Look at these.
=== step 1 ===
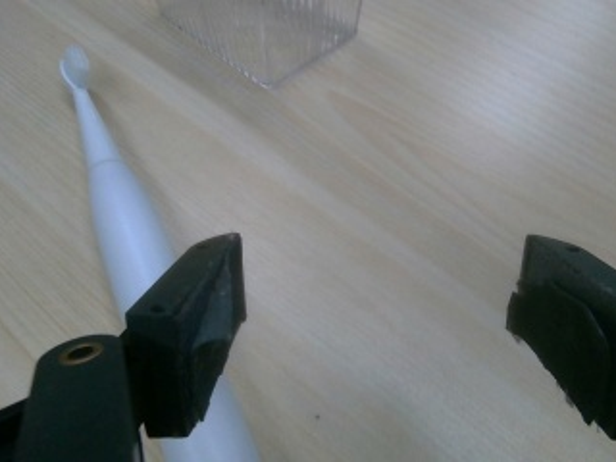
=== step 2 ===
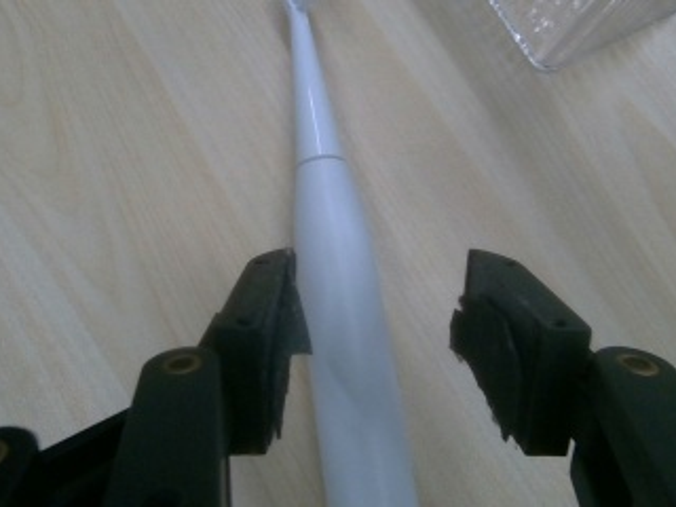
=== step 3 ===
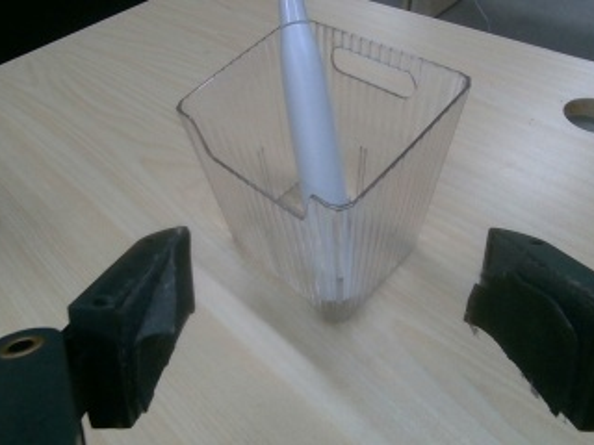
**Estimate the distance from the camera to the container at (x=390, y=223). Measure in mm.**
193 mm, roughly.

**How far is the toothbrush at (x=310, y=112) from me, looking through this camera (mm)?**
Estimated at 209 mm.

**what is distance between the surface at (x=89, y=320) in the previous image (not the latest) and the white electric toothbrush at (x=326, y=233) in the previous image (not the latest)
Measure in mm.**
About 82 mm apart.

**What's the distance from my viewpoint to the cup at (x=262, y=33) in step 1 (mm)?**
205 mm from the camera.

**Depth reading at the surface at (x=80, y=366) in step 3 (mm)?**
Roughly 65 mm from the viewpoint.

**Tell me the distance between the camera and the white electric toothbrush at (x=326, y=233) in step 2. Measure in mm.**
I'd say 142 mm.

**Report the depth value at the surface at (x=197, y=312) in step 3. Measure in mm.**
It's 243 mm away.

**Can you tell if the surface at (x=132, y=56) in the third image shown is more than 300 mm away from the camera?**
Yes

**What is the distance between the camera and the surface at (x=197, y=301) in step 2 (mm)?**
That's 152 mm.

